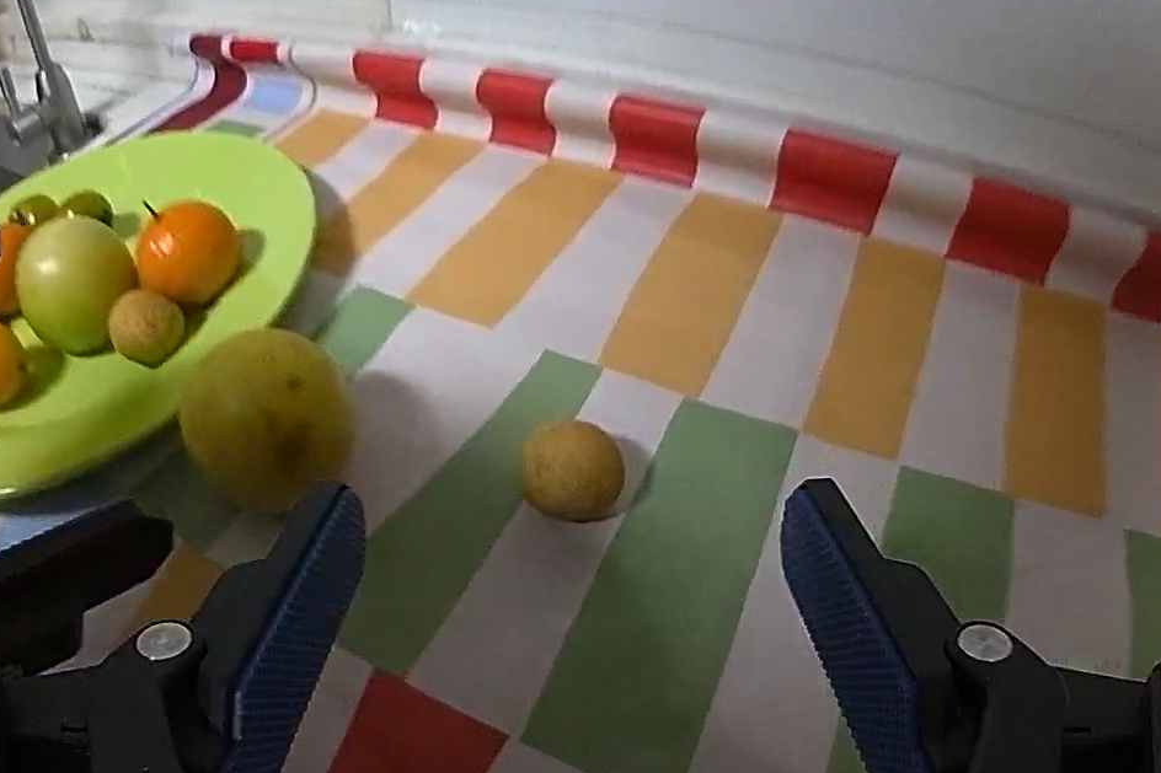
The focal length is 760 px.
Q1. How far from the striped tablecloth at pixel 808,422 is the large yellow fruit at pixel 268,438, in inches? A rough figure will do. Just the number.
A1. 6

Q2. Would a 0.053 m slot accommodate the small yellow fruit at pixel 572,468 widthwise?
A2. yes

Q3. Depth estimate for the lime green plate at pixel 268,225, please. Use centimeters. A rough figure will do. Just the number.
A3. 28

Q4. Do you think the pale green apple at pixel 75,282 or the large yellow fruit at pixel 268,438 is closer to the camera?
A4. large yellow fruit

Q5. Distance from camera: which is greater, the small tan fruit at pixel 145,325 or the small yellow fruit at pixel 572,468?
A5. small tan fruit

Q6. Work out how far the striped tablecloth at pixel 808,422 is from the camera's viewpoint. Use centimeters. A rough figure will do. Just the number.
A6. 22

